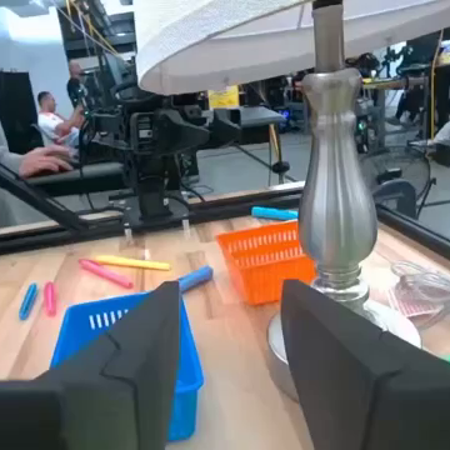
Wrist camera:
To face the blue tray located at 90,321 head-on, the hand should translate one hundred fifteen millimetres left and one hundred seventy-three millimetres down.
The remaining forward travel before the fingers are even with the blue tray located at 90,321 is two hundred forty-eight millimetres.
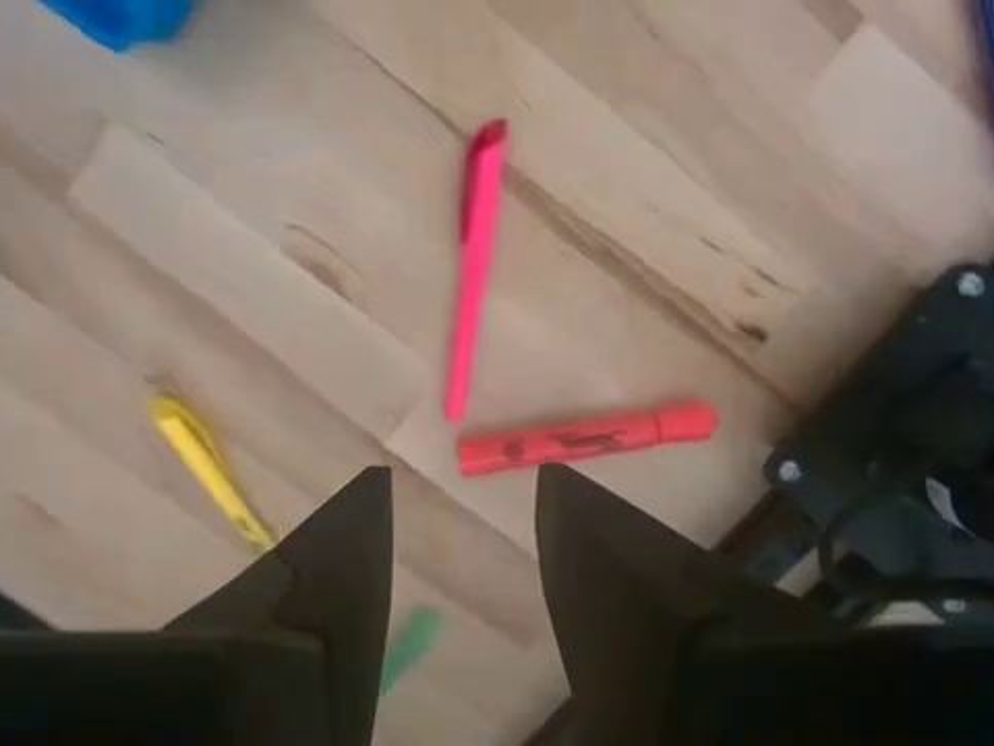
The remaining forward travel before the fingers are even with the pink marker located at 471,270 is two hundred fourteen millimetres.
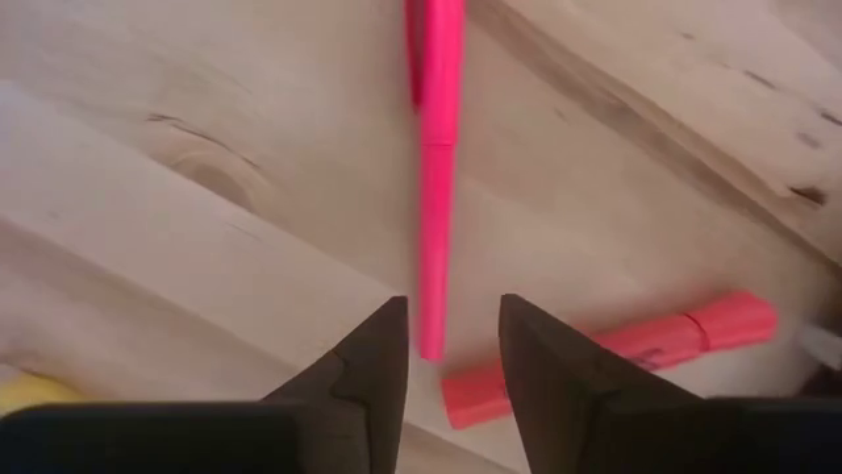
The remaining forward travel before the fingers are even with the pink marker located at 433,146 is thirty-eight millimetres.
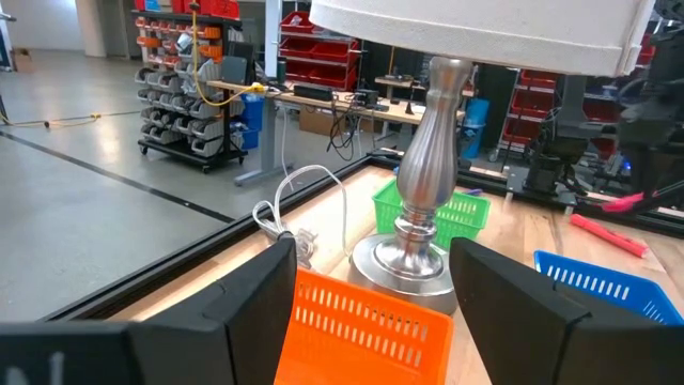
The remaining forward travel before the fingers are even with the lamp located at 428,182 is two hundred nineteen millimetres.
